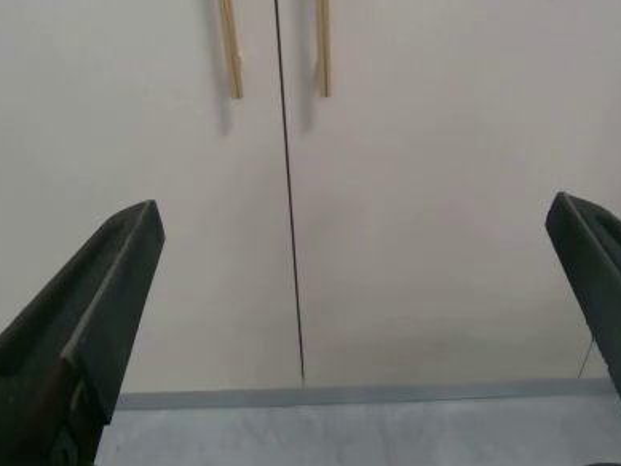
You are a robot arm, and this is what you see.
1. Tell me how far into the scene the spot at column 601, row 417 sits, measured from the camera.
81.3 centimeters
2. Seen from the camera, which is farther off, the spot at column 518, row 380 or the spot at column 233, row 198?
the spot at column 518, row 380
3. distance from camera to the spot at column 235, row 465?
78.4 centimeters
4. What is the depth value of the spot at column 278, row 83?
50.3 centimeters
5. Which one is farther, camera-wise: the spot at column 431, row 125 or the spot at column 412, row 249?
the spot at column 412, row 249
